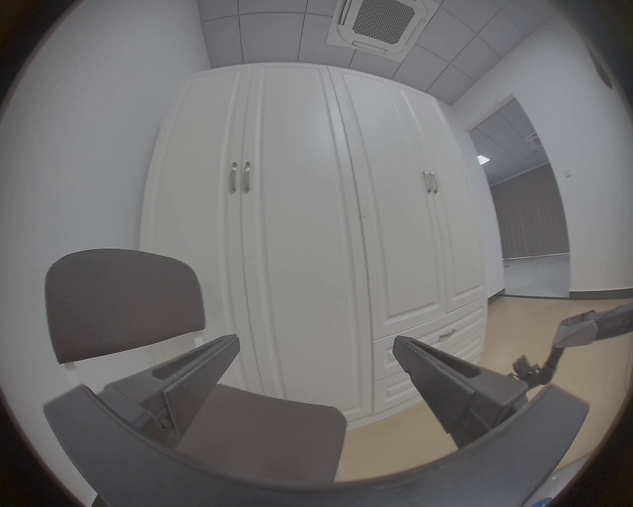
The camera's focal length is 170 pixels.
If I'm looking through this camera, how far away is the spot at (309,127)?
579 millimeters
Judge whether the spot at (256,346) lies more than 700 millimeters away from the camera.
no
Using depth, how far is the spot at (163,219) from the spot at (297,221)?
471 millimeters
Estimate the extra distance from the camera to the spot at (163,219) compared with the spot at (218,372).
391 millimeters
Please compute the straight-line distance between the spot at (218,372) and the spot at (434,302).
795 millimeters
